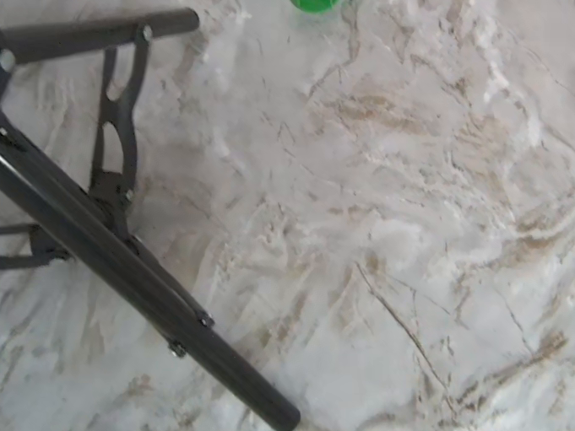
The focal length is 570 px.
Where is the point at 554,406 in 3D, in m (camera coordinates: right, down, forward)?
(0.158, 0.108, 0.313)

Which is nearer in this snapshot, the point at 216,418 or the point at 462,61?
the point at 216,418

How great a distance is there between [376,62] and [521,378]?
0.228 meters

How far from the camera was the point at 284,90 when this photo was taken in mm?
410

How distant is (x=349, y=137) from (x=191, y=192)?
0.108 metres

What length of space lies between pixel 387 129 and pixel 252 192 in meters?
0.099

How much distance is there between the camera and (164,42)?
1.426ft

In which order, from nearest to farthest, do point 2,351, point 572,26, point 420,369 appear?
point 420,369
point 2,351
point 572,26

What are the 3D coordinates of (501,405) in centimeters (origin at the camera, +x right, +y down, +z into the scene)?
(12.7, 10.6, 31.8)

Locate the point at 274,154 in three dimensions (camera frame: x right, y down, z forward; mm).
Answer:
(-4, -38, 394)

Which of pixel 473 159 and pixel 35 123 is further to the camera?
pixel 35 123

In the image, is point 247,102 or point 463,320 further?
point 247,102

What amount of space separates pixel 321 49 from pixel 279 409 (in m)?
0.236

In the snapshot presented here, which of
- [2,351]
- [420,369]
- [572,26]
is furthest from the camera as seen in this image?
[572,26]

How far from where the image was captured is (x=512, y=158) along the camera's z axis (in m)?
0.369

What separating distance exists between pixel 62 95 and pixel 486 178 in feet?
0.956

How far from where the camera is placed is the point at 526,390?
1.044ft

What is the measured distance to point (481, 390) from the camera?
0.323m

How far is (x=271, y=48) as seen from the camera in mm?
423

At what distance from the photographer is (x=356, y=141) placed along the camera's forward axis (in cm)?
38.9

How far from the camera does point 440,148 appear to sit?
1.243ft

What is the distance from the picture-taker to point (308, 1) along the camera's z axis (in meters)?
0.424

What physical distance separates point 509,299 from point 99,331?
0.245 metres
